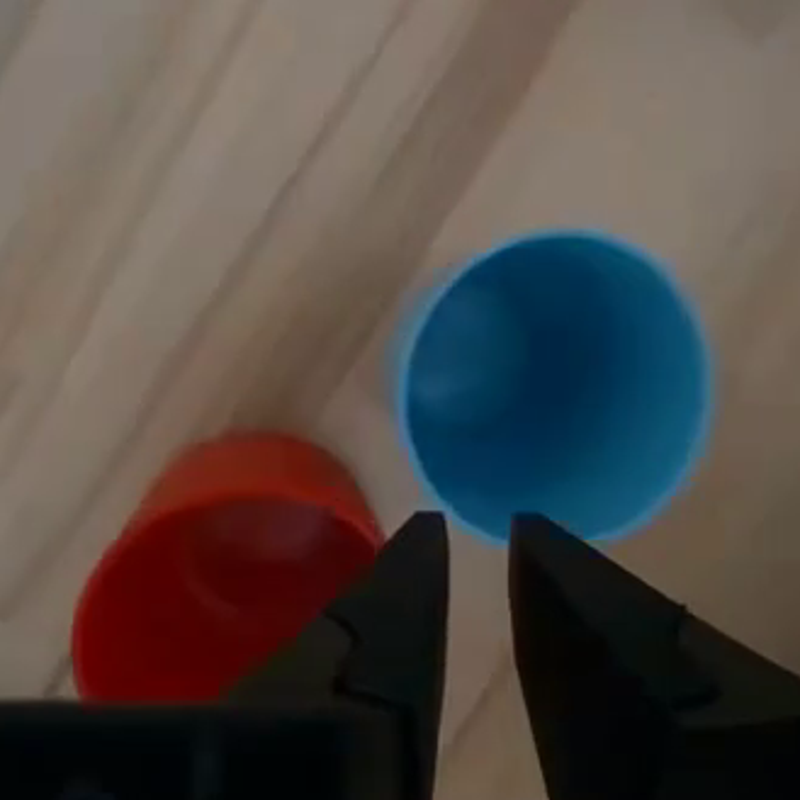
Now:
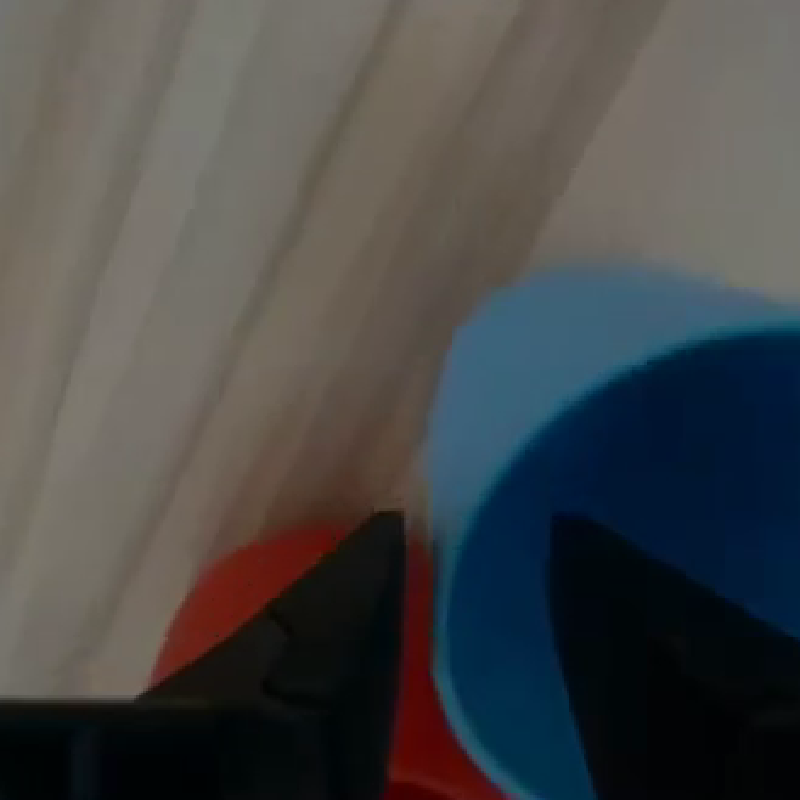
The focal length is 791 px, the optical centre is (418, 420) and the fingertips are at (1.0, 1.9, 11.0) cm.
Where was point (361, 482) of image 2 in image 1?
[299, 402]
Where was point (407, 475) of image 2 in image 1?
[333, 400]
